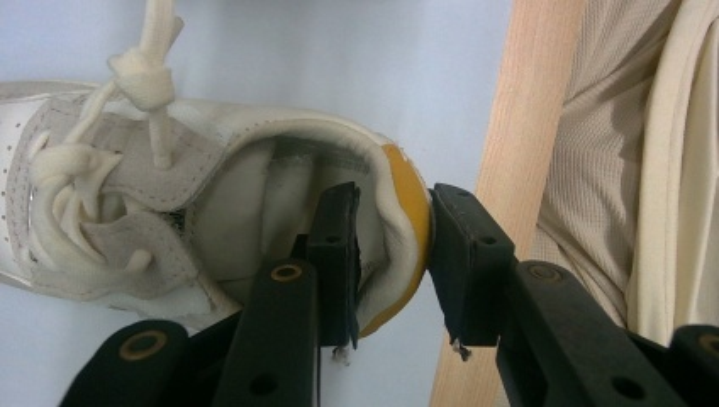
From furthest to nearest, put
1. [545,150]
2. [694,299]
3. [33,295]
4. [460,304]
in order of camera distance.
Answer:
1. [694,299]
2. [545,150]
3. [33,295]
4. [460,304]

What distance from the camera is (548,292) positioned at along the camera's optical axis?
6.3 cm

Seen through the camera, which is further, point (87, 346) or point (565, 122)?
point (565, 122)

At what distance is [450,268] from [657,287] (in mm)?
196

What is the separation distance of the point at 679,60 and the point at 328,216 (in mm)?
248

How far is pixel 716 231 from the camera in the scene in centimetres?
20.2

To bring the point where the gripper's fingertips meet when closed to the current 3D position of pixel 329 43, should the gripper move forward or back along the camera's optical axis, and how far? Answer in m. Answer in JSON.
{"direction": "forward", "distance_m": 0.031}

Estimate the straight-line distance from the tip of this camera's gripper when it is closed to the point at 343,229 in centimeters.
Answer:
3.9

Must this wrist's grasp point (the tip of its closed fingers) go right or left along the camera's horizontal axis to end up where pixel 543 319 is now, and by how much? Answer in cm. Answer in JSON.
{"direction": "right", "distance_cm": 1.9}

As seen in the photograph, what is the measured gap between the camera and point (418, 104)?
0.149m

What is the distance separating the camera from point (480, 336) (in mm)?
75

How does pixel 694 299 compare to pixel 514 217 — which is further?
pixel 694 299

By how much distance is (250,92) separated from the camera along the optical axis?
0.472ft

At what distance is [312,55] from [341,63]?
0.039 feet

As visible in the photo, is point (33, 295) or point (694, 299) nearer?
point (33, 295)

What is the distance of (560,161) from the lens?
0.756 feet

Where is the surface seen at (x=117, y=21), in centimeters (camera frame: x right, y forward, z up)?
(-9.2, 13.9, 6.9)

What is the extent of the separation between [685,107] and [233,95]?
0.247m

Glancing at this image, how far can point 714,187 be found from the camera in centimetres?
19.9

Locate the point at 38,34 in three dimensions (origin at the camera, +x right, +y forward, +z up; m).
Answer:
(-0.120, 0.137, 0.063)

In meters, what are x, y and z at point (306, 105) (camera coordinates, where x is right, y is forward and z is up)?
(-0.021, 0.146, 0.039)

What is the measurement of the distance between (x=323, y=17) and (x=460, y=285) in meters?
0.119

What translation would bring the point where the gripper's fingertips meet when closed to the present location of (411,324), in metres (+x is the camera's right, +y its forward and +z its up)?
(0.012, 0.043, -0.044)

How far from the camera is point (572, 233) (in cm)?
22.6

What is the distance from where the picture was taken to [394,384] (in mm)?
157

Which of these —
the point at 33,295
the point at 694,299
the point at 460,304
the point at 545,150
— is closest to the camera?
the point at 460,304

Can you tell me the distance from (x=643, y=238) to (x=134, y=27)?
0.269m
